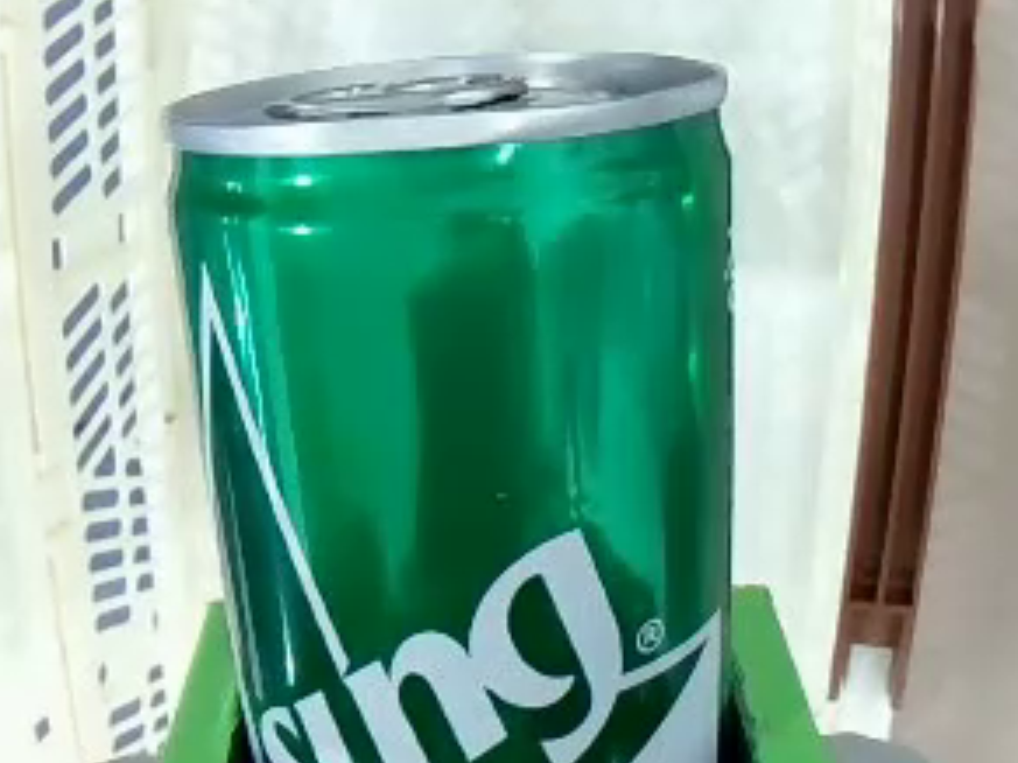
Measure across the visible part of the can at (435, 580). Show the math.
Physical span ≈ 4.5 cm
Edge pixels: (228, 588), (725, 570)
Span in pixels = √((725 - 228)² + (588 - 570)²) = 497 px
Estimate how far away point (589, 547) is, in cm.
10.2
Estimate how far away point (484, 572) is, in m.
0.101
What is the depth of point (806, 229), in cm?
38.4
